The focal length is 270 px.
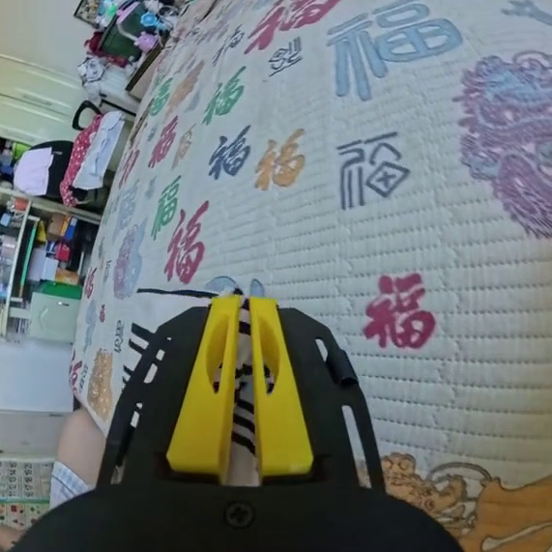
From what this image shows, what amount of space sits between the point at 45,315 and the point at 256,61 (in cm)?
233.4

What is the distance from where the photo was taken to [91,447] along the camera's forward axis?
1.401 feet

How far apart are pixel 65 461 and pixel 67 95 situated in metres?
2.664

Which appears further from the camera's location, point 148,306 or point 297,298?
point 148,306

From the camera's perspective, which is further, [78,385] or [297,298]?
[78,385]

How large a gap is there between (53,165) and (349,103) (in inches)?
73.66

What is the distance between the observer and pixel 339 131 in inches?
8.02

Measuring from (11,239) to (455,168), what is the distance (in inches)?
100.42

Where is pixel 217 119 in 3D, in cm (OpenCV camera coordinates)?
(-7.7, -22.6, 35.0)

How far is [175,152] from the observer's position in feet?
1.441

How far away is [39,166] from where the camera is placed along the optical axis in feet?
3.956

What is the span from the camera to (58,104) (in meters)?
1.556

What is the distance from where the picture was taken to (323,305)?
0.182 metres

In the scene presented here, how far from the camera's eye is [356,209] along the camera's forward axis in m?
0.181

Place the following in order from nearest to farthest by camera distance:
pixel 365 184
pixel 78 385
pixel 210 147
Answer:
pixel 365 184 → pixel 210 147 → pixel 78 385

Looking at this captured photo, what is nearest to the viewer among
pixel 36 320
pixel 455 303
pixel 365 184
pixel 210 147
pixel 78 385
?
pixel 455 303

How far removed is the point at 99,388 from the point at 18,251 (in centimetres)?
194.8

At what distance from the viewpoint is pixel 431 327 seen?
133 mm

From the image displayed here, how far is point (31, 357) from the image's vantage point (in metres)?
1.733

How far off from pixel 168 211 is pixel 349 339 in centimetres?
34.1

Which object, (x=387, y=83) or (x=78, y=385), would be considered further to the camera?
(x=78, y=385)

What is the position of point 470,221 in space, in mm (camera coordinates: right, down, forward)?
(109, -32, 130)

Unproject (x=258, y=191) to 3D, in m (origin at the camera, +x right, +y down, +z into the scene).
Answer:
(-0.016, -0.080, 0.252)
